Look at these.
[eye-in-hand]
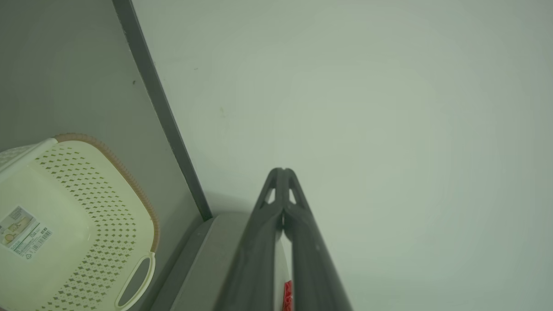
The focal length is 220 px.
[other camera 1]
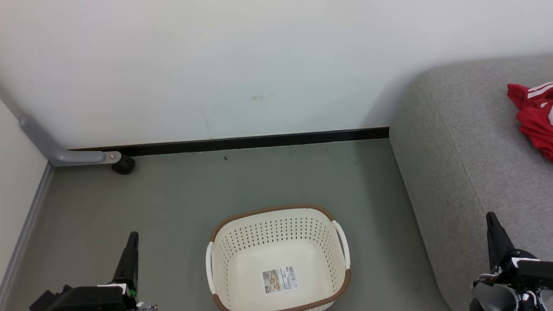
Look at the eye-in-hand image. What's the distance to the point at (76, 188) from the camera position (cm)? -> Approximately 37.8 centimeters.
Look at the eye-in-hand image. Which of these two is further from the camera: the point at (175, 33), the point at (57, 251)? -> The point at (175, 33).
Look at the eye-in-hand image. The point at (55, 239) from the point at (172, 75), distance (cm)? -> Approximately 43.8 centimeters.
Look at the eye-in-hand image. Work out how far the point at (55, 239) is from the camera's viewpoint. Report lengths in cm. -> Approximately 40.2 centimeters.
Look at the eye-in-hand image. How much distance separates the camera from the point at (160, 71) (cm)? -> Approximately 59.1 centimeters.
